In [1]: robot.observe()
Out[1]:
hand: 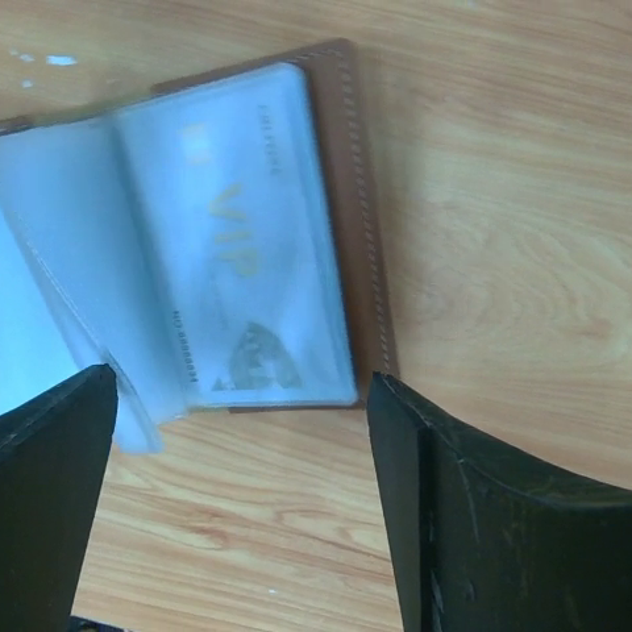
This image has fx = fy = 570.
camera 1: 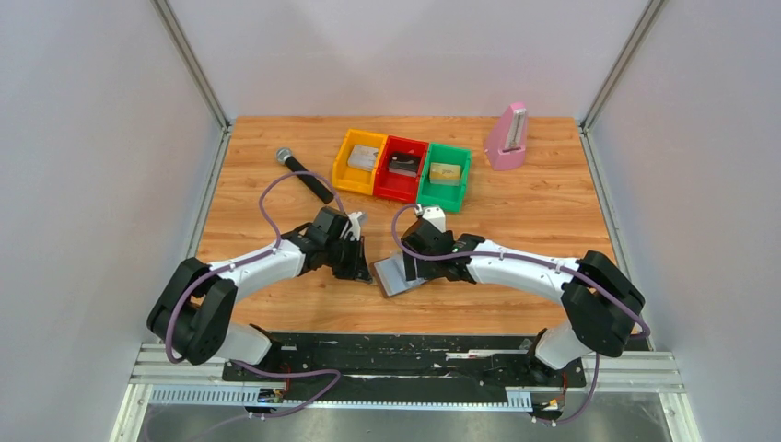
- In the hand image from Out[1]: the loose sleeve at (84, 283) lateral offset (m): 0.047 to the left
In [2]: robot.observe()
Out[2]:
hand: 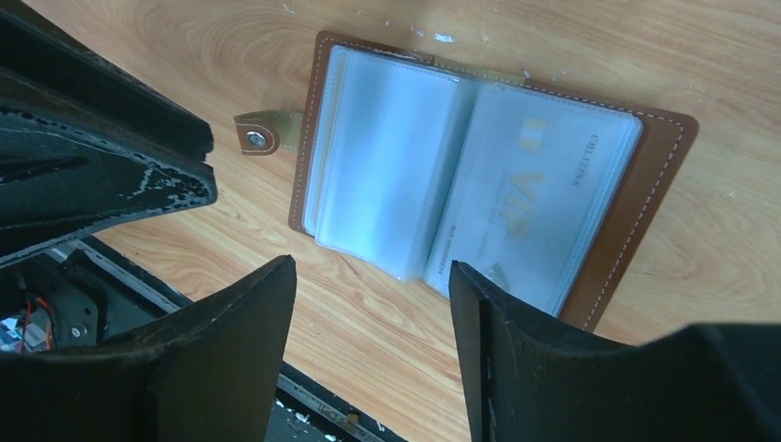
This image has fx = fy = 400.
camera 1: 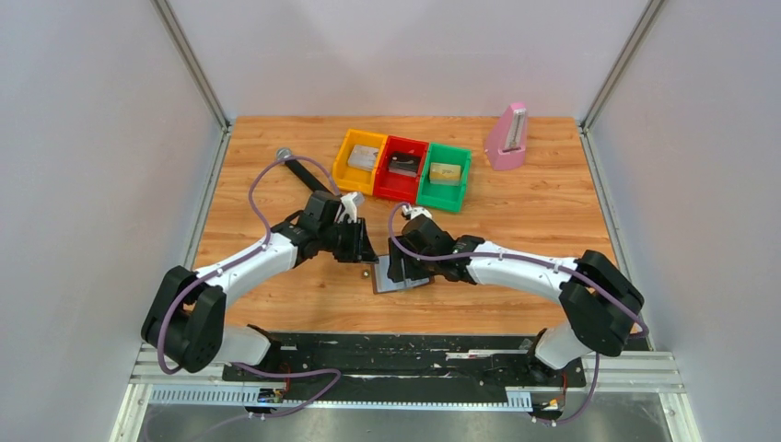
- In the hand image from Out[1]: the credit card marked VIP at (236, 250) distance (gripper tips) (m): 0.039
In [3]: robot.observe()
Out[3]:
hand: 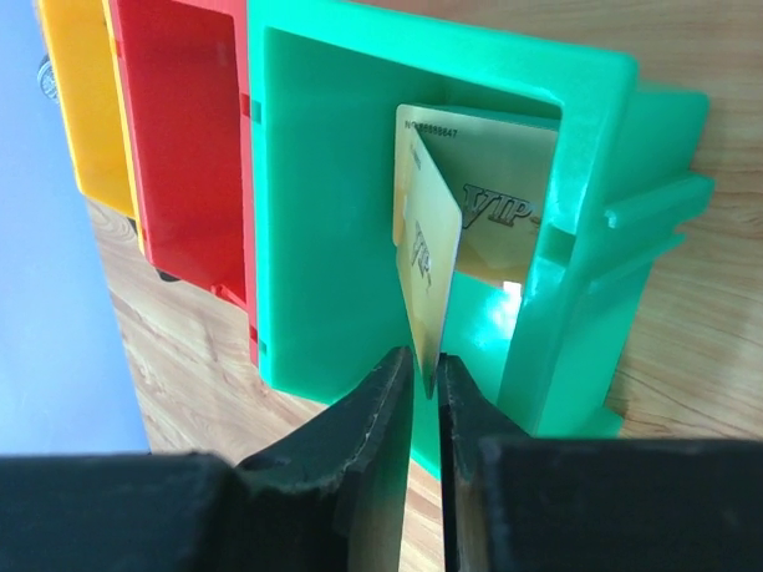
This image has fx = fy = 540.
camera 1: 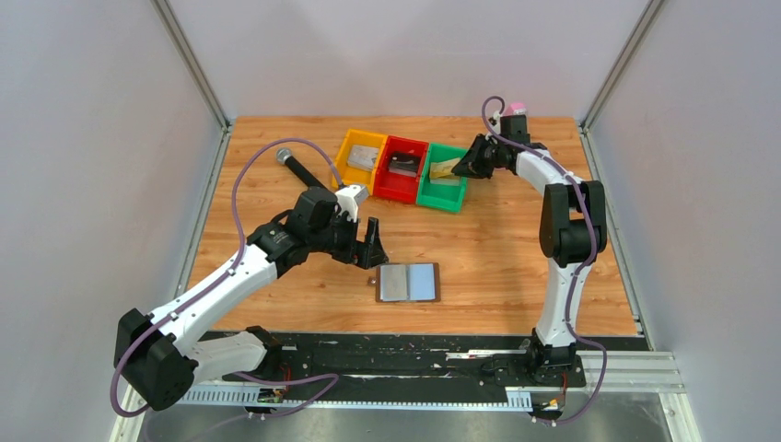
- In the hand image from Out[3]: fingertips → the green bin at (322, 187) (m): 0.077
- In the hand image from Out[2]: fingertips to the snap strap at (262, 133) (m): 0.089
